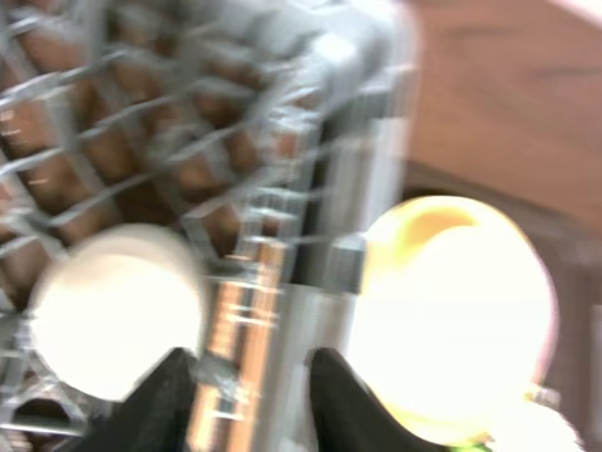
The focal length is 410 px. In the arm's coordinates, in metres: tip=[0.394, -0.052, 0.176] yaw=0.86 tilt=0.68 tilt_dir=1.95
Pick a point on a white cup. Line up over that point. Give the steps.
White cup: pixel (118, 308)
Where the gripper would land: (189, 340)
Offset right in the image ~ -0.025 m
Offset up in the image ~ 0.012 m
Image right, in the arm's axes = (cos(yaw), sin(yaw)) = (cos(0.86), sin(0.86)) = (0.652, 0.758)
Image up, in the arm's axes = (-sin(yaw), cos(yaw)) = (-0.758, 0.652)
Move = offset right * image right + offset up * image up = -0.025 * (0.652, 0.758) + 0.012 * (-0.758, 0.652) = (-0.025, -0.011) m
Target = tip + move = (0.394, -0.052) + (-0.025, -0.011) = (0.369, -0.063) m
Length of the move = sqrt((-0.025)**2 + (-0.011)**2) = 0.027 m
Lined up to begin with (within 0.02 m)? 0.027 >= 0.02, so no
